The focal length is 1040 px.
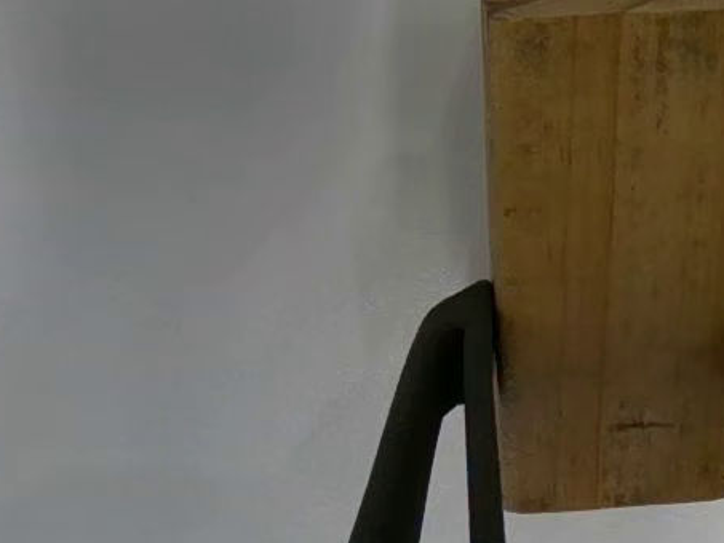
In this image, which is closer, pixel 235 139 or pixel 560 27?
pixel 560 27

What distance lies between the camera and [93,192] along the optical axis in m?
0.157

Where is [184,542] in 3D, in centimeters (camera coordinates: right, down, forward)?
(-3.1, 4.7, 17.8)

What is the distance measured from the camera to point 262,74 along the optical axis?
0.147 metres

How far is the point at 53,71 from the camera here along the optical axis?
149mm

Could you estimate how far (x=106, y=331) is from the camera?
0.166 meters

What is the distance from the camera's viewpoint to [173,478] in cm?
17.4

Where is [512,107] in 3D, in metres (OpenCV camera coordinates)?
(0.019, -0.021, 0.133)

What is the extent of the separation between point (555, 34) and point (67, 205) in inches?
3.01

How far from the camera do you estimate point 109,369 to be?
0.169 meters

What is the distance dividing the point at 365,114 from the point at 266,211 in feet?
0.071

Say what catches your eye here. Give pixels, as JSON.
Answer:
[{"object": "flat rectangular building blocks", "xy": [625, 227]}]

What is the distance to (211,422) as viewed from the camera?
171mm

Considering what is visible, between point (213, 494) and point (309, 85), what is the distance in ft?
0.236

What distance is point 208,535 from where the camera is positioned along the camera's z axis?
7.00 inches

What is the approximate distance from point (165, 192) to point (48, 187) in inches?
0.69

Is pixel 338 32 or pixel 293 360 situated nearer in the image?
pixel 338 32

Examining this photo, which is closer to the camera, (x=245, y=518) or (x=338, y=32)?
(x=338, y=32)
